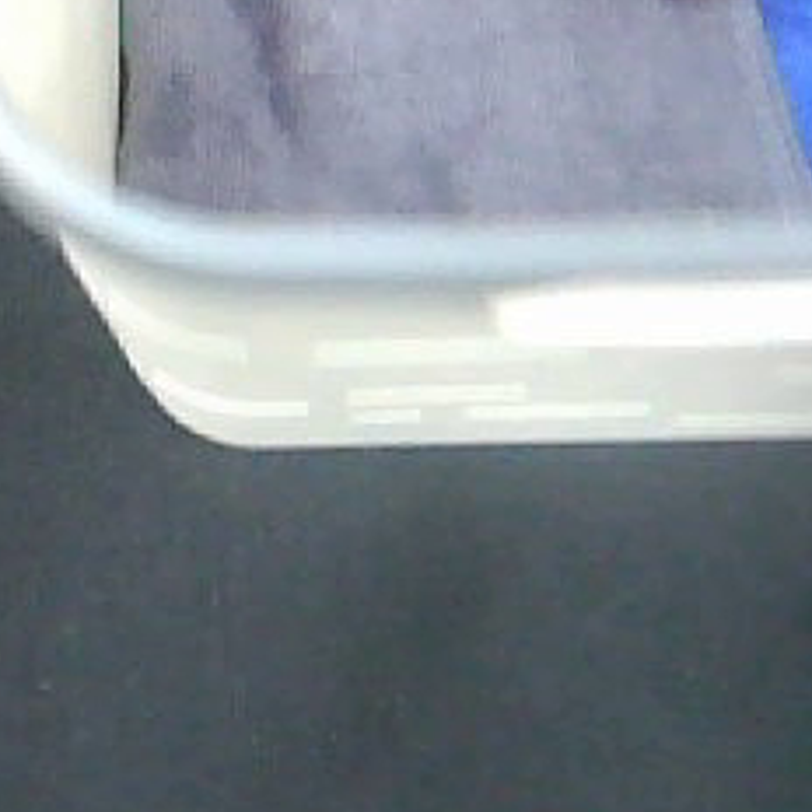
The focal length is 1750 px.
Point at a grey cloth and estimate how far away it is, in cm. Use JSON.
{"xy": [355, 43], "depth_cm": 41.7}
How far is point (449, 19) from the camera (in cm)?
41.5
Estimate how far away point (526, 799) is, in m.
0.417
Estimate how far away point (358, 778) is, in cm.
41.9
